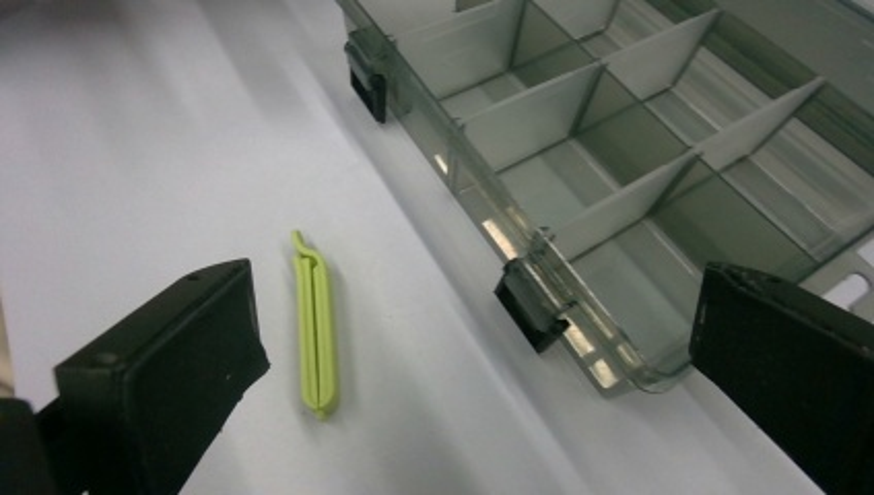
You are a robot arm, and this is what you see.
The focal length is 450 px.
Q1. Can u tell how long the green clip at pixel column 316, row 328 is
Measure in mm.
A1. 59

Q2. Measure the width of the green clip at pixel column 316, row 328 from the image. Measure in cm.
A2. 1.2

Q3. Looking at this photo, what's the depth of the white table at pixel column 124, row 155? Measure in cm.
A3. 19.4

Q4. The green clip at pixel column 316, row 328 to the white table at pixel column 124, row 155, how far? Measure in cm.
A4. 12.5

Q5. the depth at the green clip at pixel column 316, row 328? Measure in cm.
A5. 15.0

